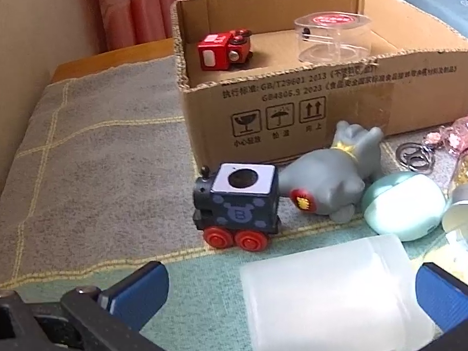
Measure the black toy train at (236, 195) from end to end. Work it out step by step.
True span ≈ 5.0 cm
Opposite edges: (236, 163), (236, 244)
Span in pixels = 244 − 163 = 81 px
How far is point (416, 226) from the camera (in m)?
0.230
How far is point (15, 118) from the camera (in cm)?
33.4
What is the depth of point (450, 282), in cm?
11.2
